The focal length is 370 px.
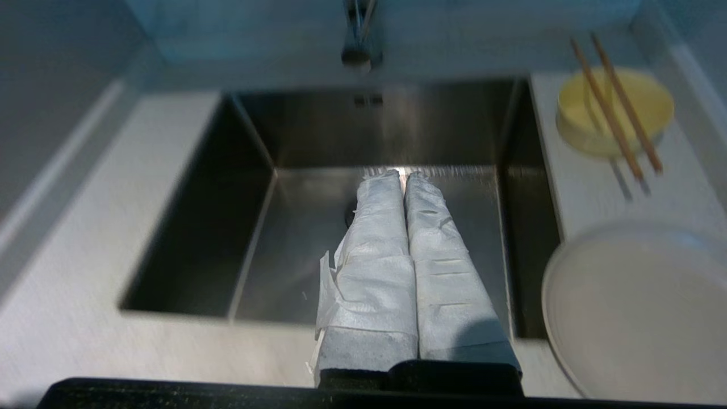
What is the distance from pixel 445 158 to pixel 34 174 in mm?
680

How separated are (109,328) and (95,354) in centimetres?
3.1

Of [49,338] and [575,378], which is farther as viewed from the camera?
[49,338]

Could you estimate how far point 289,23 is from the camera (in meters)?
0.640

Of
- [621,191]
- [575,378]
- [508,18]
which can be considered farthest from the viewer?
[508,18]

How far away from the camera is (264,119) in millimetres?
695

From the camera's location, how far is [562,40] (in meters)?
0.571

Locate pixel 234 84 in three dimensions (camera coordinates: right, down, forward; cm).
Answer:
(-23.3, -21.7, 65.2)

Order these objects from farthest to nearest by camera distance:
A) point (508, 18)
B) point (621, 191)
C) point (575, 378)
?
point (508, 18)
point (621, 191)
point (575, 378)

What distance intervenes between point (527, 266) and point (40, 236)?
2.330 ft

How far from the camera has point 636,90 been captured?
1.437ft

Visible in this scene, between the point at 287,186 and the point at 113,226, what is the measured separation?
0.344 metres

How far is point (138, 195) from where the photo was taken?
1.812ft

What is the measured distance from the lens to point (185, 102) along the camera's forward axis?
648 mm

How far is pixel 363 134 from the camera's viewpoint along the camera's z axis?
70.3cm

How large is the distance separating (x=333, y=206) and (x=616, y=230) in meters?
0.508

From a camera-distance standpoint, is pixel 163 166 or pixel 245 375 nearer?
pixel 245 375

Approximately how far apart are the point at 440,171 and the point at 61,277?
0.648 m

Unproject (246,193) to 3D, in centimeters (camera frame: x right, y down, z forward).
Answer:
(-23.7, -2.5, 73.6)

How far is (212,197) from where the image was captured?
0.634 meters

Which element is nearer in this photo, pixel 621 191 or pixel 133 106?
pixel 621 191

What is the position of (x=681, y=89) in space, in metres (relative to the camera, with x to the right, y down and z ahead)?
(0.394, -0.145, 0.447)

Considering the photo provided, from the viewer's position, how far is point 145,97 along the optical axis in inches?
26.61
